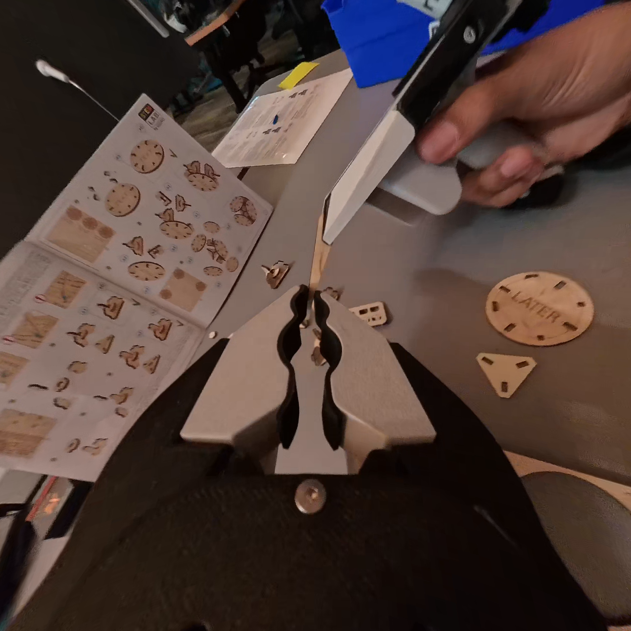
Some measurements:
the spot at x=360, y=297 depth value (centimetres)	23.7
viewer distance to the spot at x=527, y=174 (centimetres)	15.2
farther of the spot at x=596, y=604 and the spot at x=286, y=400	spot at x=596, y=604
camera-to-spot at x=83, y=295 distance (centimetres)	24.4
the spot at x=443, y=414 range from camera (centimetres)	7.0
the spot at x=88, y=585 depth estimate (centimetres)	4.0
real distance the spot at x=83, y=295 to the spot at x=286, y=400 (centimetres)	27.1
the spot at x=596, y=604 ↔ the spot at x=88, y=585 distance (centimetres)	18.8
